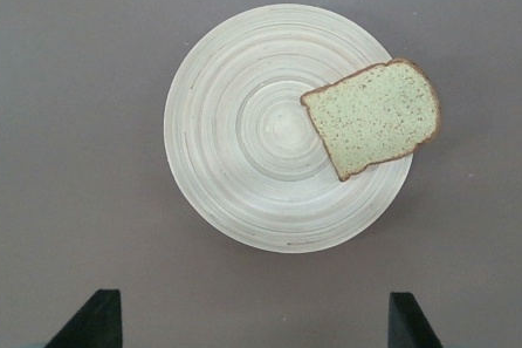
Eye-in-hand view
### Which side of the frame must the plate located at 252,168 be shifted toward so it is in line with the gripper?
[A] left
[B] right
[B] right

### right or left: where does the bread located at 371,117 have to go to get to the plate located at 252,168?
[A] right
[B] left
[B] left

